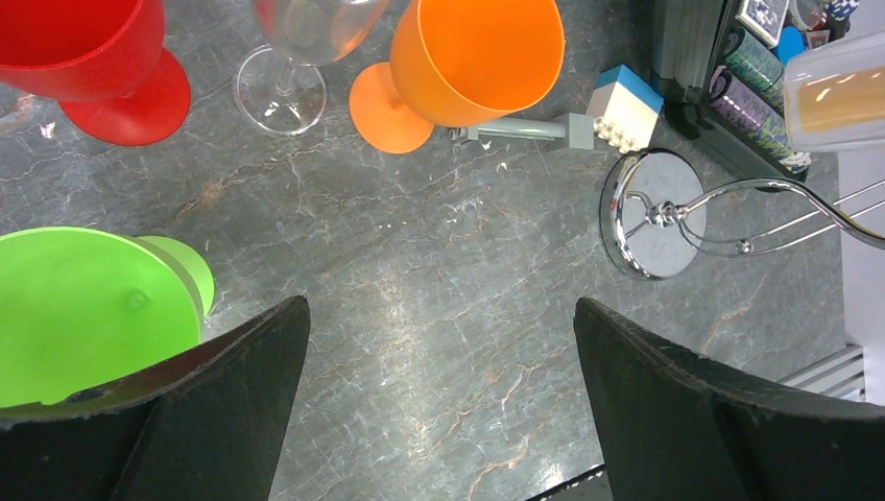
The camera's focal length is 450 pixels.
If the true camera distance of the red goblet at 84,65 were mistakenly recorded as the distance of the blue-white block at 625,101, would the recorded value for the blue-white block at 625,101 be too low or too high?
too low

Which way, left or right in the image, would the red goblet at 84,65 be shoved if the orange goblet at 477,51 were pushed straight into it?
left

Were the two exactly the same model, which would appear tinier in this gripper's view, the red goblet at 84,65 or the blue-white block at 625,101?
the blue-white block

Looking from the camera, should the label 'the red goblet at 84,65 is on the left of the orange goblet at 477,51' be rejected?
no

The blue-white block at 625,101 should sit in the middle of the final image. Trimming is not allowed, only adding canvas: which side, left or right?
right

